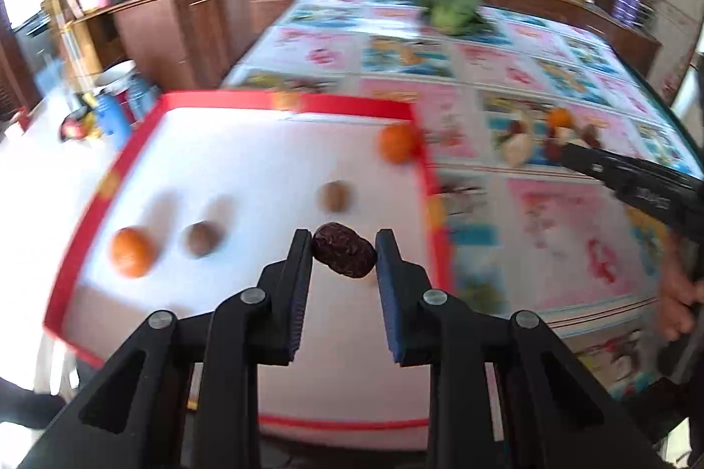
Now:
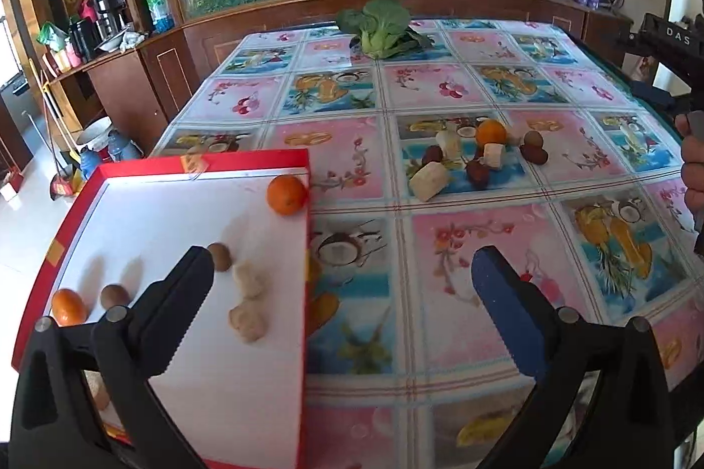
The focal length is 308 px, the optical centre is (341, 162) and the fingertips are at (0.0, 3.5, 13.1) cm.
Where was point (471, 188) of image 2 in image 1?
[547, 163]
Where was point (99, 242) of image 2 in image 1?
[168, 175]
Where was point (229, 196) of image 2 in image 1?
[329, 139]
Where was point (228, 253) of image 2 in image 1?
[347, 193]
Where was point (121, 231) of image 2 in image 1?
[197, 164]
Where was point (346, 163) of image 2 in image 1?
[437, 123]
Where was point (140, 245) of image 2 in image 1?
[225, 181]
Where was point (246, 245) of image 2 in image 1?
[356, 188]
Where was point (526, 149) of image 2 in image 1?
[587, 138]
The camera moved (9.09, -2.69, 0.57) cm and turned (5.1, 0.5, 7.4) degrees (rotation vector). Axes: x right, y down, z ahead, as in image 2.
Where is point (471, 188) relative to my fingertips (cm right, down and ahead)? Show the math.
Same point in image 1: (547, 163)
Lens distortion: too large to triangulate
Depth by eye ≈ 26.4 cm
Right of the camera ≈ 12.0 cm
Down from the camera ≈ 2.4 cm
From the fingertips = (right, down, depth) - fingertips = (12.0, 2.4, 26.4) - (0.0, 3.5, 13.1) = (12.0, -1.1, 13.3) cm
Between the fingers? no
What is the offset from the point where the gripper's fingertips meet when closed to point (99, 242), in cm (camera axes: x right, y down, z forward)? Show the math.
Same point in image 1: (168, 175)
Lens distortion: too large to triangulate
Depth by eye ≈ 23.2 cm
Right of the camera ≈ -24.4 cm
Down from the camera ≈ 8.1 cm
From the fingertips = (right, down, depth) - fingertips = (-24.4, 8.1, 23.2) - (0.0, 3.5, 13.1) = (-24.4, 4.6, 10.1) cm
Between the fingers? no
